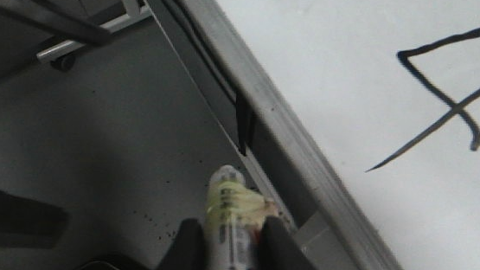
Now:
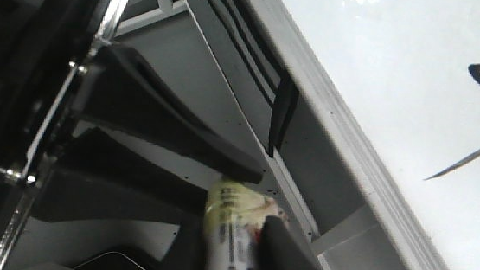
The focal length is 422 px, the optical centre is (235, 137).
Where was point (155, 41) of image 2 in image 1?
[125, 47]
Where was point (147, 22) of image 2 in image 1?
[115, 29]
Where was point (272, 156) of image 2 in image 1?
[245, 154]
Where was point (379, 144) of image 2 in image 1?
[320, 138]
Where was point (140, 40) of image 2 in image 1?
[110, 47]
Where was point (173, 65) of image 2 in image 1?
[145, 70]
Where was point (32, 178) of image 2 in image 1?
moved
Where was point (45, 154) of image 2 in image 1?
moved
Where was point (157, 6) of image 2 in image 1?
[125, 12]
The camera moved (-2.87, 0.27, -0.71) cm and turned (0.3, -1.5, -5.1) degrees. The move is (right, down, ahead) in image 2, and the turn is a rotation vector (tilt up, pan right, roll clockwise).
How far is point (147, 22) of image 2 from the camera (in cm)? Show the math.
In image 1: (115, 29)
Lens distortion: small
Without the rotation = (115, 29) rotated by (-0.3, 1.5, 5.1) degrees = (137, 22)
Parallax in x = 137 - 147 = -10 px
Pixels from centre = 137 - 235 = -98 px
Depth = (focal length * move right - pixels from centre * move ahead) / parallax = (422 * (-2.87) - (-98) * (-0.71)) / (-10) = (-1211.14 - 69.58) / (-10) = -1280.72 / (-10) = 128.1 cm
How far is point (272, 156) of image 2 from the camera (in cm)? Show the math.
In image 1: (245, 154)
Lens distortion: small
Without the rotation = (245, 154) rotated by (-0.3, 1.5, 5.1) degrees = (254, 158)
Parallax in x = 254 - 272 = -18 px
Pixels from centre = 254 - 235 = 19 px
Depth = (focal length * move right - pixels from centre * move ahead) / parallax = (422 * (-2.87) - 19 * (-0.71)) / (-18) = (-1211.14 - (-13.49)) / (-18) = -1197.65 / (-18) = 66.5 cm
